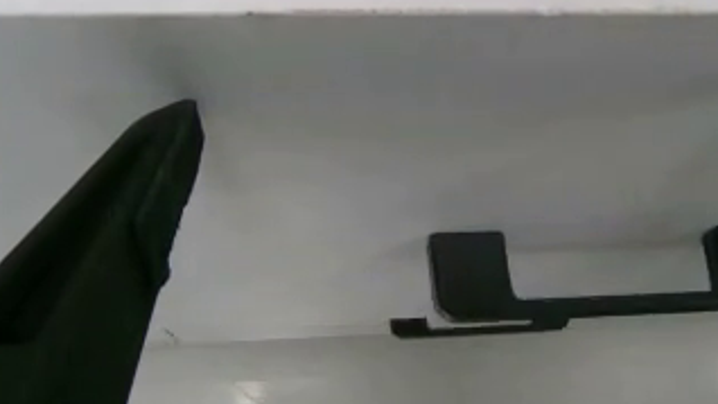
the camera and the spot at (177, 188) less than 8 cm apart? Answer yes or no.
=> No.
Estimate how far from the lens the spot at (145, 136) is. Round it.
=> 11 cm.
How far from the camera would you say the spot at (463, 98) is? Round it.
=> 13 cm.
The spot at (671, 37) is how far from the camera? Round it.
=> 11 cm.
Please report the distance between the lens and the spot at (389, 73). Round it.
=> 12 cm.
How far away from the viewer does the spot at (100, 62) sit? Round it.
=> 12 cm.
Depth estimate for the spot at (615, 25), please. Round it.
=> 11 cm.
